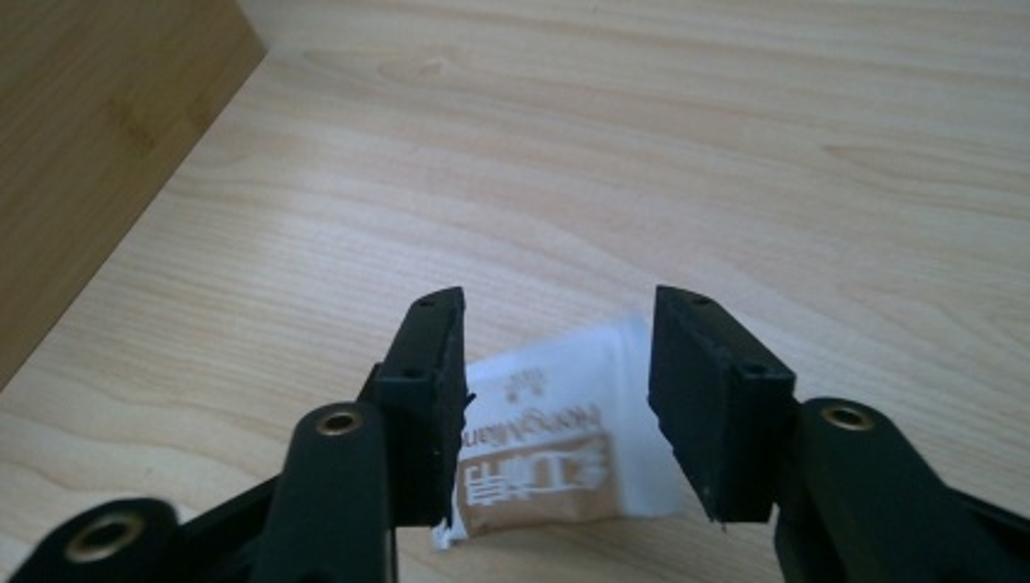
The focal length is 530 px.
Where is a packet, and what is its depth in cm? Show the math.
Pixel: (567, 460)
Edges: (532, 345), (559, 520)
Apparent span = √((559 - 532)² + (520 - 345)²) = 177 px
Actual span ≈ 5.0 cm
Depth = focal length × actual span / apparent span = 530 × 5.0 / 177 = 15.0 cm
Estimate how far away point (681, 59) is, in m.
0.210
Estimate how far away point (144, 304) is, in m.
0.183
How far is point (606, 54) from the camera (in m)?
0.216
